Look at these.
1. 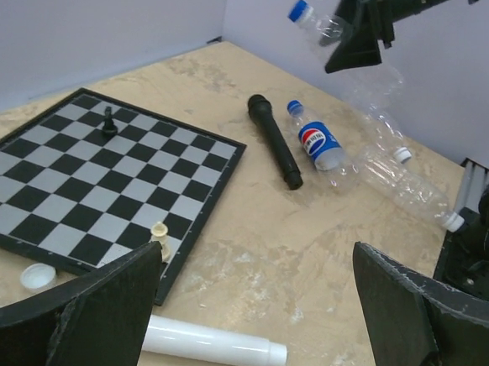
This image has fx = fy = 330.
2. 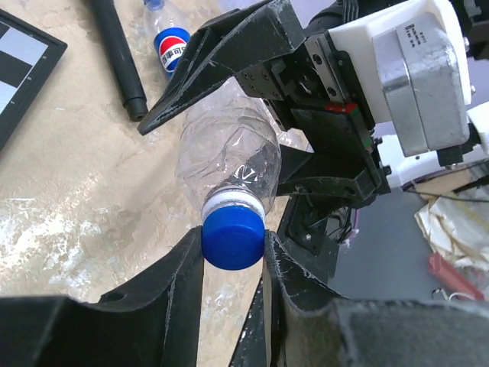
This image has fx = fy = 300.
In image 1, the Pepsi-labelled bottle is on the right.
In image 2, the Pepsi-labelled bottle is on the left.
